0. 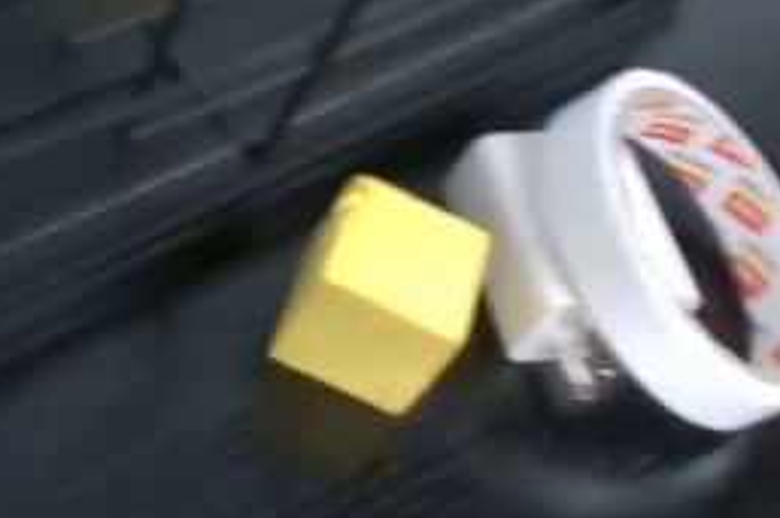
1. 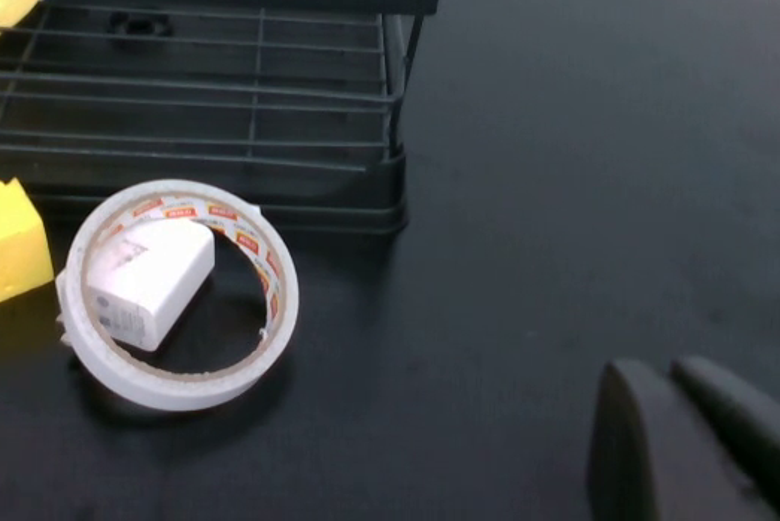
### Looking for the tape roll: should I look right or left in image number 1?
Left.

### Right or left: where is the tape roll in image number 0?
Right.

